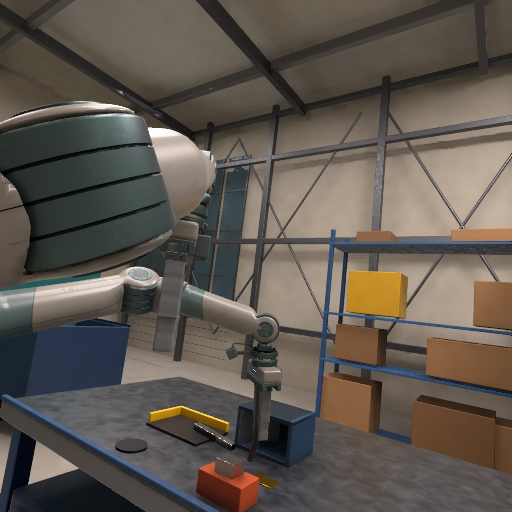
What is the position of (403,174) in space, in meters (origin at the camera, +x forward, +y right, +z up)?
(5.962, 2.459, 1.359)

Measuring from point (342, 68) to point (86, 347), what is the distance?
18.951 ft

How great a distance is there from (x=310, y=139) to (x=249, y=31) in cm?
229.5

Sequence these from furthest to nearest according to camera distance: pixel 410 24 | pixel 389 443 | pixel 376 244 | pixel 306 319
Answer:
1. pixel 306 319
2. pixel 410 24
3. pixel 376 244
4. pixel 389 443

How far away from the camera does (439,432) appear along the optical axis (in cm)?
349.1

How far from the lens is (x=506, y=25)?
487.3 cm

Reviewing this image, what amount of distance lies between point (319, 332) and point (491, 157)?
370.2 cm

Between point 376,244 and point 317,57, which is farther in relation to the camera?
point 317,57

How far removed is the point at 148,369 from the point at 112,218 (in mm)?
6828

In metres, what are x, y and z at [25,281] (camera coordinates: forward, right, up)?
(0.225, -0.145, -0.016)

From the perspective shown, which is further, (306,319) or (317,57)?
(306,319)

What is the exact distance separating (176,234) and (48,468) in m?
3.005

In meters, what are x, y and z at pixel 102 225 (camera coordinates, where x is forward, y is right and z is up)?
(0.203, -0.087, 0.017)

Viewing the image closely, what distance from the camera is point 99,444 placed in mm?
1144

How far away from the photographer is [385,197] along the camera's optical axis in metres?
6.062

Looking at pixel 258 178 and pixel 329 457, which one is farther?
pixel 258 178

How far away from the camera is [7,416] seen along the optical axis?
140.8 cm

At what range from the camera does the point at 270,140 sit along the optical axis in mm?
7214

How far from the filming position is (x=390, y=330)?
17.581ft

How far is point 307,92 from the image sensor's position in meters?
6.875

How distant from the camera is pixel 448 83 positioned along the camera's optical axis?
582.2 centimetres

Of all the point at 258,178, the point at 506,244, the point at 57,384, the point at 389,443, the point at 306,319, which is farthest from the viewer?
the point at 258,178

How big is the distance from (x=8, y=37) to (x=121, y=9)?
7.303 feet
